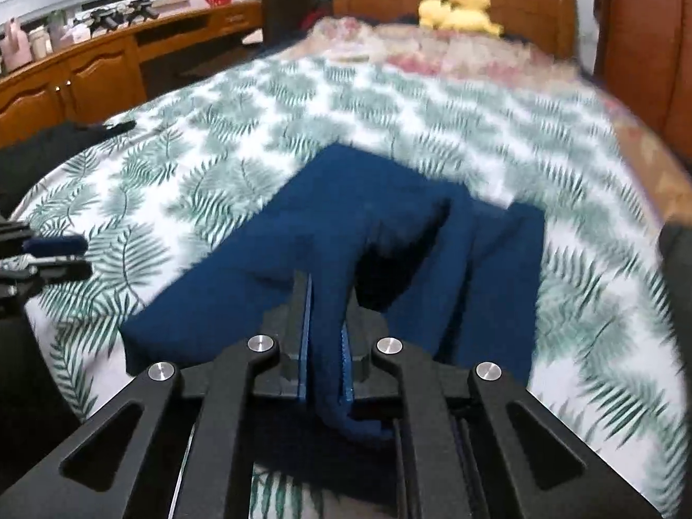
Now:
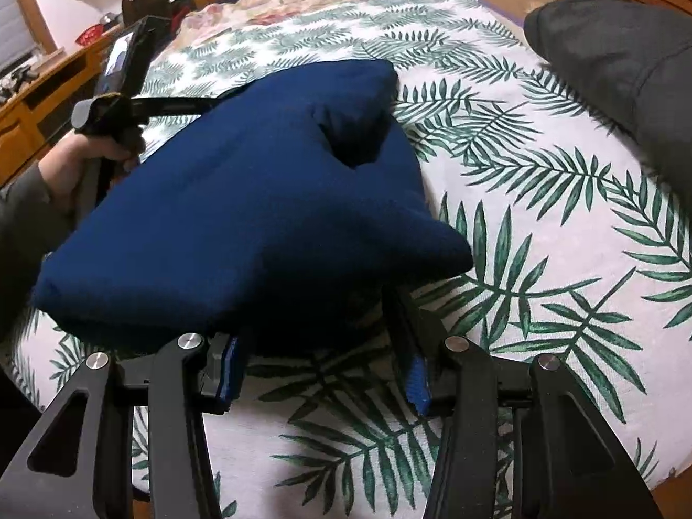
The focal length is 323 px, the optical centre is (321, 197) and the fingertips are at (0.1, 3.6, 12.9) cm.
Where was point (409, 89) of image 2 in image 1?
[553, 250]
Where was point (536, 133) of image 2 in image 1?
[633, 352]
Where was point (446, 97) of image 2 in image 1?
[583, 280]
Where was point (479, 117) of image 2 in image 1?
[599, 317]
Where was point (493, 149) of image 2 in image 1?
[602, 359]
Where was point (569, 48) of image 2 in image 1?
out of view
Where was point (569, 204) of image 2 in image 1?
[628, 432]
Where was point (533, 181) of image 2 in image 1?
[617, 403]
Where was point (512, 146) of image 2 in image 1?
[615, 361]
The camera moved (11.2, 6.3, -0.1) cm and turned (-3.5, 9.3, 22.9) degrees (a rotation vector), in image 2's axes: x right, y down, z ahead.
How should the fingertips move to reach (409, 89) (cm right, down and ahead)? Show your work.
Match in image 1: (553, 250)
Lens distortion: too large to triangulate
Depth ≈ 32.2 cm
Right of the camera ≈ 9.5 cm
Down from the camera ≈ -11.5 cm
Offset = (right, down, depth) - fingertips = (9.5, -11.5, 32.2) - (0.1, 3.6, 12.9) = (9.4, -15.1, 19.3) cm
Is that point where the fingertips would close? no
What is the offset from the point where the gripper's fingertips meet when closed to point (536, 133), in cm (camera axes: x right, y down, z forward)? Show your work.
Match in image 1: (633, 352)
Lens distortion: too large to triangulate
Depth ≈ 20.5 cm
Right of the camera ≈ 16.6 cm
Down from the camera ≈ -4.9 cm
Offset = (right, down, depth) - fingertips = (16.6, -4.9, 20.5) - (0.1, 3.6, 12.9) = (16.5, -8.5, 7.6) cm
Is that point where the fingertips would close? no
